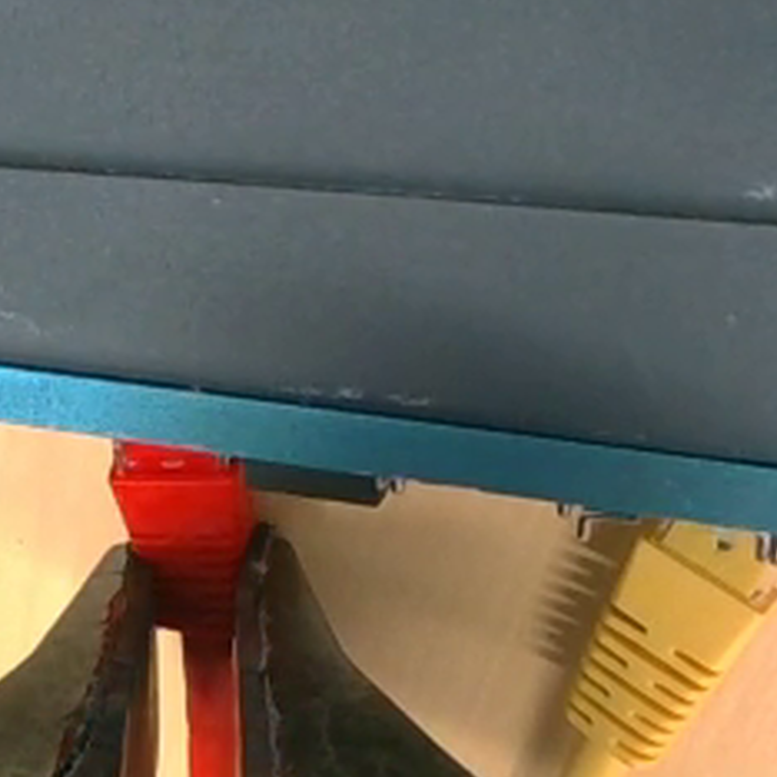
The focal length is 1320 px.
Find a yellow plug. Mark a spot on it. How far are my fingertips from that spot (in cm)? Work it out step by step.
Where the fingertips would meet: at (206, 571), depth ≈ 14.9 cm
Yellow plug: at (692, 599), depth ≈ 12.0 cm
Ahead = object depth - fingertip depth = 12.0 - 14.9 = -2.9 cm
Right of the fingertips ≈ 4.6 cm
Down from the fingertips ≈ -0.1 cm
Total distance = √(ahead² + right² + down²) = √((-2.9)² + 4.6² + (-0.1)²) = 5.4 cm
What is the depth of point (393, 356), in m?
0.086
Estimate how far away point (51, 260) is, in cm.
9.1
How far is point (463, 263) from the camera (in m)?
0.082
